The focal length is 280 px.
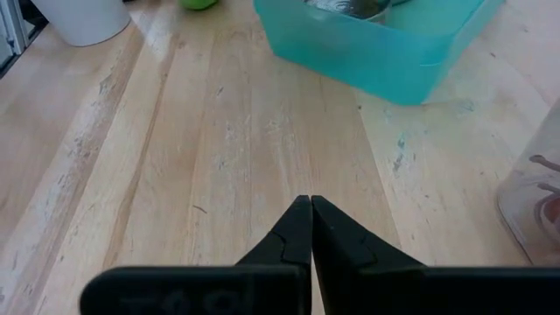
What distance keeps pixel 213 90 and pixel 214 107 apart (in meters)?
0.026

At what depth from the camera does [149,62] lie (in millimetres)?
332

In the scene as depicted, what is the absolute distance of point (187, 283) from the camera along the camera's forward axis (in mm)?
35

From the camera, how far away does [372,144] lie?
219 mm

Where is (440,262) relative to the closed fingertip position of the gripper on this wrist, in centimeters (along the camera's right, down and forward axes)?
(8.1, 4.1, 5.4)

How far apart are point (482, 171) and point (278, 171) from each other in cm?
14.2

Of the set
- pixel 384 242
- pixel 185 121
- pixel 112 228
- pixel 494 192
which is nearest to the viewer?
pixel 384 242

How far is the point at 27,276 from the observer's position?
0.635 feet

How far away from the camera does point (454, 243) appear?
16.8cm

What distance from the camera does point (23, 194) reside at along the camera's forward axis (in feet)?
0.779

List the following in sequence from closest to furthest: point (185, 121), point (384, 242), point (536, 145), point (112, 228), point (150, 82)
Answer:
point (384, 242) < point (536, 145) < point (112, 228) < point (185, 121) < point (150, 82)

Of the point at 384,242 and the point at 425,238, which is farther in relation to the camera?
the point at 425,238

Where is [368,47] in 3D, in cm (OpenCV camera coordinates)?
(6.7, -8.6, 21.8)

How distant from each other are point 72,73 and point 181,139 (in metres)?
0.207

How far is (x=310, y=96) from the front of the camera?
0.260 meters

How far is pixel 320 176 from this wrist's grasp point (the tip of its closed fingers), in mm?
101

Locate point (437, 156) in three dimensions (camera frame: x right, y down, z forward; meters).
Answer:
(0.112, -0.002, 0.205)

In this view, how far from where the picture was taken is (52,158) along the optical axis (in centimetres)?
25.8

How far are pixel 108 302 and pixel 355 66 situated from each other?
0.242m

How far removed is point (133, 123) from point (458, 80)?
0.300 metres

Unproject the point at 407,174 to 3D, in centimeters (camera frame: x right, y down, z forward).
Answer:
(8.8, 1.1, 20.0)

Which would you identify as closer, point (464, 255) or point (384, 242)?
point (384, 242)

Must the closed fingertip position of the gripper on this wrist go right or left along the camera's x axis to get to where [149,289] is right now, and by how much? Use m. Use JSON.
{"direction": "left", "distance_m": 0.027}

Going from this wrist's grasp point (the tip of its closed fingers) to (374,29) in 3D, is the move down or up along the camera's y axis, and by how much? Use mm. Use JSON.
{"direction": "up", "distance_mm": 112}

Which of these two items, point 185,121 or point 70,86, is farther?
point 70,86

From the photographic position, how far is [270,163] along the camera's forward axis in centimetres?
22.2

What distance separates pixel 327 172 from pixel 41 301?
0.683ft
